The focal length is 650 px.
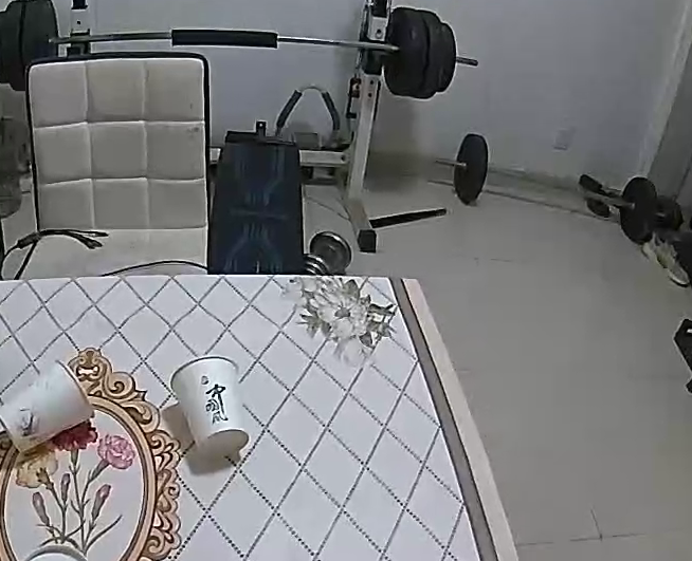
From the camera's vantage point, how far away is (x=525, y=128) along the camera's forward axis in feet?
9.588

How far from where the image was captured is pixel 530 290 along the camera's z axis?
241.1 cm

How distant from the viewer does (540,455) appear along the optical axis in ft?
5.752

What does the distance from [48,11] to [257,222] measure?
1016 mm

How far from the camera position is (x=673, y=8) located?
2595mm

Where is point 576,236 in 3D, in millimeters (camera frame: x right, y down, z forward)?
(1049, -237, 2851)

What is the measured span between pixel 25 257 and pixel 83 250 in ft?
0.446

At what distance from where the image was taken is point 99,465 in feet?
2.039

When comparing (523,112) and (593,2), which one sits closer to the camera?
(593,2)

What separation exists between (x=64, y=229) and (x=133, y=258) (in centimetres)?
20.8

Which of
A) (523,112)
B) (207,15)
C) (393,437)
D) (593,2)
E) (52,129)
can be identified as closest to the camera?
(393,437)

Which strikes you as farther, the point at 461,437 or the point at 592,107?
the point at 592,107

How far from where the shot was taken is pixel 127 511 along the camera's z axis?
58.4 centimetres

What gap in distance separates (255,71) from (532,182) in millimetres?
1413

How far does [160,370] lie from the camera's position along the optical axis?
2.441 ft

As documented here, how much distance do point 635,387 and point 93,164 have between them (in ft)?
5.962

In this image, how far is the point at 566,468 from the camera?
5.700 feet

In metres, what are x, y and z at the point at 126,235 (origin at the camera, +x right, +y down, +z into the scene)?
(-0.508, -0.117, 1.482)

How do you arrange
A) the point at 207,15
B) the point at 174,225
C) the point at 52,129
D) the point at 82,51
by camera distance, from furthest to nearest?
the point at 207,15
the point at 82,51
the point at 174,225
the point at 52,129

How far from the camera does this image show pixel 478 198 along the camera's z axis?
2920 mm

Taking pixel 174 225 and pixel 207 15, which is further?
pixel 207 15

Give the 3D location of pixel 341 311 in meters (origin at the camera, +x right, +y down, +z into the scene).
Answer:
(-0.007, 0.041, 0.891)

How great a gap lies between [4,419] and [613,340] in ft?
7.058
